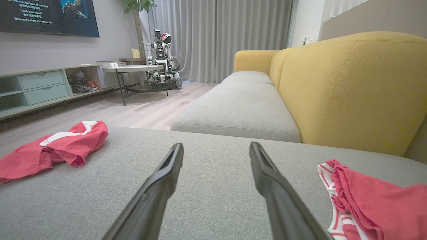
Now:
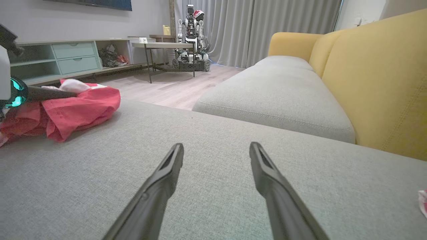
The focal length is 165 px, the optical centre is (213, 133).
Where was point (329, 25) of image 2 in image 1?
[283, 40]
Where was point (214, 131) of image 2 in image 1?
[190, 145]
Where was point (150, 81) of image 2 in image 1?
[124, 103]
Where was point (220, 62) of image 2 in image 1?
[191, 79]
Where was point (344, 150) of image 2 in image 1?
[281, 147]
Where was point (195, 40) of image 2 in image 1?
[165, 61]
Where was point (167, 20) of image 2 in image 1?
[135, 43]
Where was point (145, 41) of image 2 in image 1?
[116, 66]
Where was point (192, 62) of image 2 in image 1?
[164, 81]
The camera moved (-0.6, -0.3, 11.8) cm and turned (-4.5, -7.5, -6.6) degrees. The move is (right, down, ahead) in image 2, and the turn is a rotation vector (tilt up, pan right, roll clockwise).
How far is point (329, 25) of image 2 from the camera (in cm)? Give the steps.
Same point in image 1: (283, 40)
Lens distortion: too large to triangulate
Estimated depth ≈ 271.8 cm
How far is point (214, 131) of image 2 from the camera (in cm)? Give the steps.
Same point in image 1: (190, 145)
Lens distortion: small
Without the rotation = (190, 145) rotated by (4.5, 7.5, 6.6) degrees = (211, 131)
Parallax in x = 211 − 214 = -3 px, too small to triangulate
Estimated depth ≈ 32.0 cm
